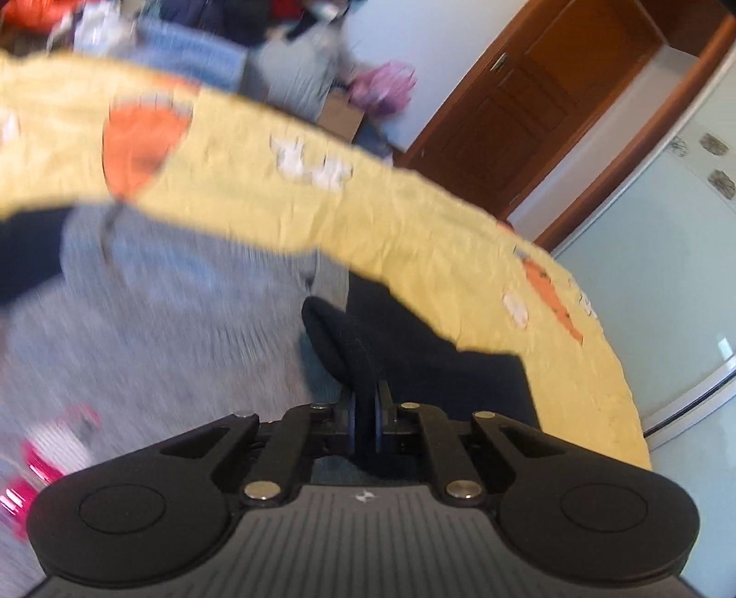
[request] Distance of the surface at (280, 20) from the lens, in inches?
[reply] 41.9
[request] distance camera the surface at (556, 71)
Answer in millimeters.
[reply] 1518
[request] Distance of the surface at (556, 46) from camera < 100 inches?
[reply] yes
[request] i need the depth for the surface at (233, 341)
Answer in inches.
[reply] 7.3
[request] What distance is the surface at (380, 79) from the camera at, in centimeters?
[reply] 146.6
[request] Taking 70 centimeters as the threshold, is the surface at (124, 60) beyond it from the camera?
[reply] no
